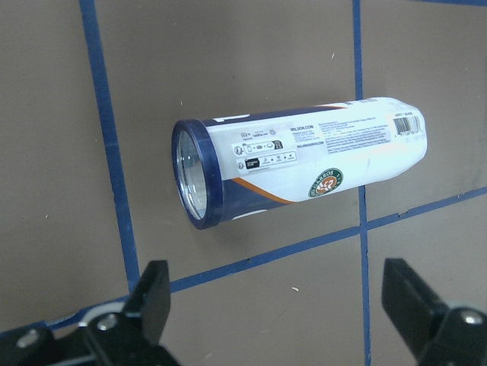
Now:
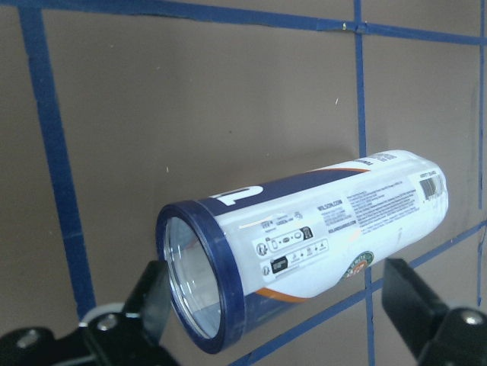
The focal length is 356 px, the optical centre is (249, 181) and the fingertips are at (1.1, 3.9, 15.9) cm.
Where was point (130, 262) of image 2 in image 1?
[152, 170]
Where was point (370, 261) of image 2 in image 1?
[339, 179]
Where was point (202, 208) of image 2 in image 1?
[198, 121]
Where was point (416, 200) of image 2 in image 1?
[387, 134]
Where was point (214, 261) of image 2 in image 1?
[201, 153]
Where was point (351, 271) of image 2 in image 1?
[321, 183]
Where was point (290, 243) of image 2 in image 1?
[262, 150]
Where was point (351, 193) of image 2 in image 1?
[324, 121]
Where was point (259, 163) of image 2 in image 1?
[259, 105]
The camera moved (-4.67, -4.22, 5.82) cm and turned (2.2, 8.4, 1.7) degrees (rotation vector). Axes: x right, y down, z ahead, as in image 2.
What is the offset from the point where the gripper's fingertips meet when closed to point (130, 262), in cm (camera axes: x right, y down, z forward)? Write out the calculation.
In image 1: (152, 170)
Lens distortion: small
Corrected for the turn = (152, 170) rotated by (-2.2, -8.4, -1.7) degrees = (93, 187)
Parallax in y = 187 - 262 = -75 px
Pixels from centre = 187 - 181 = 6 px
Depth = (focal length * move down - pixels from centre * move ahead) / parallax = (356 * (-4.22) - 6 * 5.82) / (-75) = (-1502.32 - 34.92) / (-75) = -1537.24 / (-75) = 20.5 cm
Right of the camera = (x - centre x) * depth / focal length = (130 - 249) * 20.5 / 356 = -6.9 cm
Down from the camera = (y - centre y) * depth / focal length = (262 - 181) * 20.5 / 356 = 4.7 cm
From the fingertips = (right, down, depth) - fingertips = (-6.9, 4.7, 20.5) - (1.1, 3.9, 15.9) = (-8.0, 0.8, 4.6) cm
Between the fingers? no
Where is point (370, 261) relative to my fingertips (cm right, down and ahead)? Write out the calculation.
In image 1: (339, 179)
Lens distortion: small
Corrected for the turn = (339, 179) rotated by (-2.2, -8.4, -1.7) degrees = (285, 191)
Parallax in x = 285 - 370 = -85 px
Pixels from centre = 285 - 249 = 36 px
Depth = (focal length * move right - pixels from centre * move ahead) / parallax = (356 * (-4.67) - 36 * 5.82) / (-85) = (-1662.52 - 209.52) / (-85) = -1872.04 / (-85) = 22.0 cm
Right of the camera = (x - centre x) * depth / focal length = (370 - 249) * 22.0 / 356 = 7.5 cm
Down from the camera = (y - centre y) * depth / focal length = (261 - 181) * 22.0 / 356 = 4.9 cm
From the fingertips = (right, down, depth) - fingertips = (7.5, 4.9, 22.0) - (1.1, 3.9, 15.9) = (6.4, 1.0, 6.1) cm
Between the fingers? no
